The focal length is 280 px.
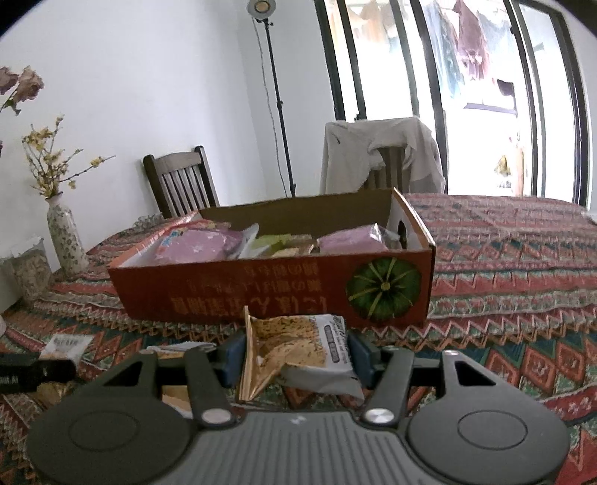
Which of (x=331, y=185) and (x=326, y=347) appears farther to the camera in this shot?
(x=331, y=185)

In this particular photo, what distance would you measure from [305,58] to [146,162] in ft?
4.702

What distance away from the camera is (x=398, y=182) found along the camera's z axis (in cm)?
110.4

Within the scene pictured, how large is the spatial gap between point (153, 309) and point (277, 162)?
5.841 ft

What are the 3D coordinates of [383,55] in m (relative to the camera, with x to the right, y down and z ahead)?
(0.622, -1.579, 1.525)

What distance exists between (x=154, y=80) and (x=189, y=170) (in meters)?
0.449

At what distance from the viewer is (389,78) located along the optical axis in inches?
62.94

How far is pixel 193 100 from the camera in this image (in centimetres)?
110.1

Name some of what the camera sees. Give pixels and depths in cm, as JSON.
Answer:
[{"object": "orange cardboard box", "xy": [268, 295], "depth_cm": 22.6}, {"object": "crumpled cracker pouch", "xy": [302, 354], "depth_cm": 12.2}, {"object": "pale garment", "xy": [356, 152], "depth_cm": 110.1}]

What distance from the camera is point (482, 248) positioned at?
1.051 feet

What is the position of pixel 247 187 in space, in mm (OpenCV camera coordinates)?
(-337, -532, 1715)

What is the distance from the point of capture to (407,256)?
0.621 ft

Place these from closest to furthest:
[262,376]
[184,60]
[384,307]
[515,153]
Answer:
[262,376] < [384,307] < [184,60] < [515,153]

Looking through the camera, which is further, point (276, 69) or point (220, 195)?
point (276, 69)

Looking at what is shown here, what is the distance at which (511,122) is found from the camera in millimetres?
2511

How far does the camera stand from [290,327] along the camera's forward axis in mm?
137

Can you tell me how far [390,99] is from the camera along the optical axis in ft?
5.487

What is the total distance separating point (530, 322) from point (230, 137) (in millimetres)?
1666
